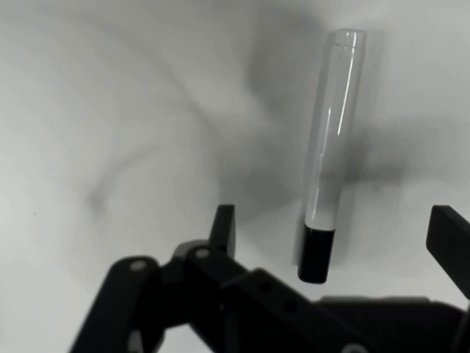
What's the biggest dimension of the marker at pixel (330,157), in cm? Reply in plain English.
Tip to tip, the marker at pixel (330,157) measures about 14.7 centimeters.
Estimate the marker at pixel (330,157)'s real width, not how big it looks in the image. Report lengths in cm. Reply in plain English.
The true width of the marker at pixel (330,157) is 2.2 centimeters.
